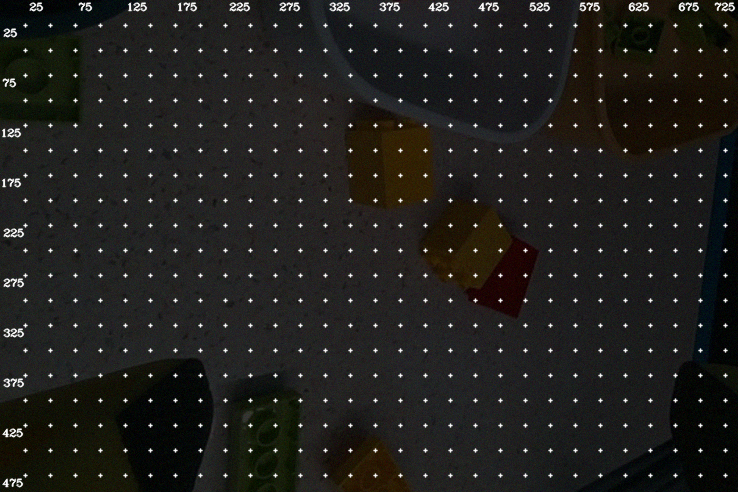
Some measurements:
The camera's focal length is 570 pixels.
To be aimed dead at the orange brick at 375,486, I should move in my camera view down.
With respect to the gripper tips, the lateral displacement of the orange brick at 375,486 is 0.035 meters left.
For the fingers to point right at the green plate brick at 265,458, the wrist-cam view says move down.
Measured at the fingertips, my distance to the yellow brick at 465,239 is 0.229 meters.
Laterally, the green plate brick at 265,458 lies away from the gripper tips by 0.085 meters left.
